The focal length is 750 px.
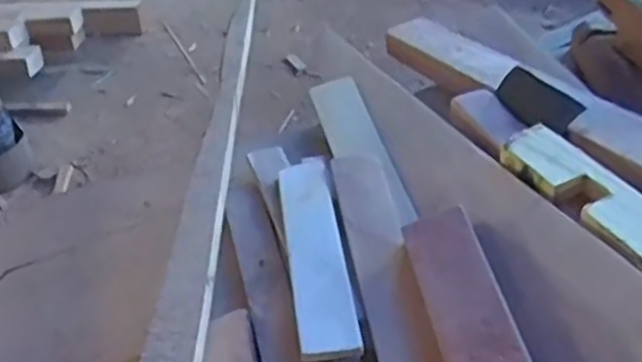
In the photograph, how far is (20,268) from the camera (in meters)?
0.66

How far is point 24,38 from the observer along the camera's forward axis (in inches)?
91.07

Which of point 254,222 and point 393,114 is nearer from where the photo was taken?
point 254,222

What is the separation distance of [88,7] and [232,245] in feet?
6.82

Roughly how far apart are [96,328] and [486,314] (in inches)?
12.37

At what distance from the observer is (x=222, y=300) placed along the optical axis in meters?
0.59

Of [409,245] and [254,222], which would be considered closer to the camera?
[409,245]

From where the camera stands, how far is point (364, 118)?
75.6 centimetres

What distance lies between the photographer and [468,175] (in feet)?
2.10

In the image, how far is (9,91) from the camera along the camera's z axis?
217.1 centimetres

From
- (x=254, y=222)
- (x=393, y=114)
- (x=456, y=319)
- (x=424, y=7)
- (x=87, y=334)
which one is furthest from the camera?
(x=424, y=7)

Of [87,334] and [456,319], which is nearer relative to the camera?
[456,319]

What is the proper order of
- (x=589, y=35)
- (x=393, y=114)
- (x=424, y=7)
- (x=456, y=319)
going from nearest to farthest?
1. (x=456, y=319)
2. (x=393, y=114)
3. (x=589, y=35)
4. (x=424, y=7)

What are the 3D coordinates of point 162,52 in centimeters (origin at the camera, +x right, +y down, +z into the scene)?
(-53.7, -43.3, 252.3)

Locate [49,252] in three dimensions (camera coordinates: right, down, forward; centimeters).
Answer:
(-24.8, 6.5, 67.1)

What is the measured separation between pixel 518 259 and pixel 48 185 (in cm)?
164.7

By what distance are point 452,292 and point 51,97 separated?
198.6 cm

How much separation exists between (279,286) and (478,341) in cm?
17.0

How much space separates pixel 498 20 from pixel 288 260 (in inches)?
15.68

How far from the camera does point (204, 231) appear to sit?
0.59 metres

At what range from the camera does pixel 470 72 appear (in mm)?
770

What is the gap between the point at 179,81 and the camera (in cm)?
234.7

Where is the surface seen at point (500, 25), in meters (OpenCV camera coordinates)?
(0.193, -0.168, 0.829)
